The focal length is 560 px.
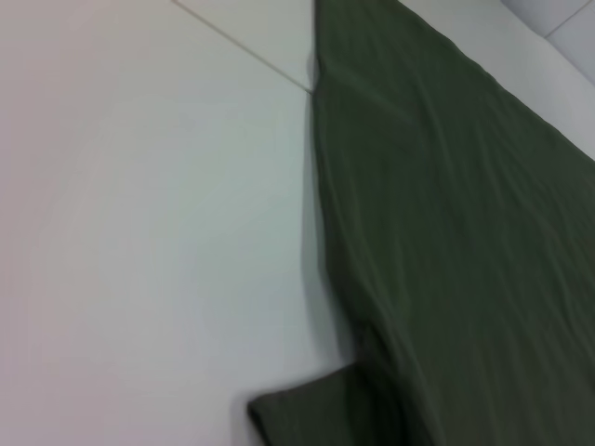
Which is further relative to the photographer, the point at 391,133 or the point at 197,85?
the point at 391,133

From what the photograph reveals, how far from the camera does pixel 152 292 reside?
213 mm

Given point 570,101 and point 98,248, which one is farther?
point 570,101

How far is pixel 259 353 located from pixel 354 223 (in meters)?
0.109

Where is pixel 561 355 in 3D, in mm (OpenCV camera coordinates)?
(185, 88, 392)

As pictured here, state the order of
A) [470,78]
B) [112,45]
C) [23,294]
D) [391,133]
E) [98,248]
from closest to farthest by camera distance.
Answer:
[23,294] → [98,248] → [112,45] → [391,133] → [470,78]

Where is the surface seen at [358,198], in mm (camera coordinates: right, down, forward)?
(40, -17, 333)

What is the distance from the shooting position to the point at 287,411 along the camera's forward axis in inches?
8.71

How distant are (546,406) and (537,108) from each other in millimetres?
460

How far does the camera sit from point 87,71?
252mm

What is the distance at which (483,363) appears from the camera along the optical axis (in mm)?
327

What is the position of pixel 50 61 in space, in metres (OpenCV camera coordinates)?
(-0.101, -0.070, 0.241)

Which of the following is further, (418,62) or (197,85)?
(418,62)

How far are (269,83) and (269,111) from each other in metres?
0.026

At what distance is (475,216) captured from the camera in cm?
42.2

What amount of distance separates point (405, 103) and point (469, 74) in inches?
6.70

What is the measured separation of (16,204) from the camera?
19.7 centimetres

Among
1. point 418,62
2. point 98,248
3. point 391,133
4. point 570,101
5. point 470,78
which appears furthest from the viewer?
point 570,101

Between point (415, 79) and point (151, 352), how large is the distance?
1.204 feet

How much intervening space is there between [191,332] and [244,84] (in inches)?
6.54

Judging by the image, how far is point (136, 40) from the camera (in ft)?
0.933

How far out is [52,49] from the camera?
24.5cm

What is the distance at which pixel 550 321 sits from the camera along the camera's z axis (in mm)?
410
